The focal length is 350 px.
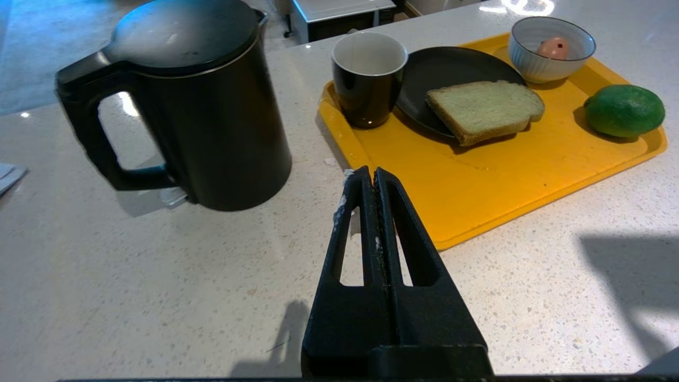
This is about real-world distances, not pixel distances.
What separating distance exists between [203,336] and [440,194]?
0.965 feet

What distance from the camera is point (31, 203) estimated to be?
398 millimetres

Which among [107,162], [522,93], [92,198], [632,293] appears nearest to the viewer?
[107,162]

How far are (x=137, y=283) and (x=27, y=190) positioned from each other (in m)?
0.206

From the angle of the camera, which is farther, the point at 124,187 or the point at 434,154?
the point at 434,154

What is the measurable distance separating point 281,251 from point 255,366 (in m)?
0.113

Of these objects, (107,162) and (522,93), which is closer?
(107,162)

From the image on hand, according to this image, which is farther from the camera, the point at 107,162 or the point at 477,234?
the point at 477,234

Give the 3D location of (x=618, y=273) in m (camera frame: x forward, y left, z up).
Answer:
(0.348, -0.295, -0.085)

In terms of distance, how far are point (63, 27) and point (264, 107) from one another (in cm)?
265.1

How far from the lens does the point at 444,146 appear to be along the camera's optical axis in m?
0.447

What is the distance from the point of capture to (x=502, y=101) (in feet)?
1.478

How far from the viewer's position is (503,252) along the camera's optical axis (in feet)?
1.186

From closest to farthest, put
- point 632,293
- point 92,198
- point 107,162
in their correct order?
1. point 107,162
2. point 632,293
3. point 92,198

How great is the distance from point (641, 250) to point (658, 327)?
0.269 feet

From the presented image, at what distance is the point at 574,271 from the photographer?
349 mm

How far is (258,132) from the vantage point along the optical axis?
33.1cm

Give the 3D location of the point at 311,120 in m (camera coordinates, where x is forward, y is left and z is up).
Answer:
(0.479, 0.036, 0.102)

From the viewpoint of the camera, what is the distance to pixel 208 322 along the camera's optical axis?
322 millimetres

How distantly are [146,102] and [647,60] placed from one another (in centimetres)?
74.5

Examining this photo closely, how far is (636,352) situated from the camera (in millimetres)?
306

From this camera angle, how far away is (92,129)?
0.277 meters

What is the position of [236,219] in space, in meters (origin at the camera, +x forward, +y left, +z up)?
(0.387, 0.115, -0.031)
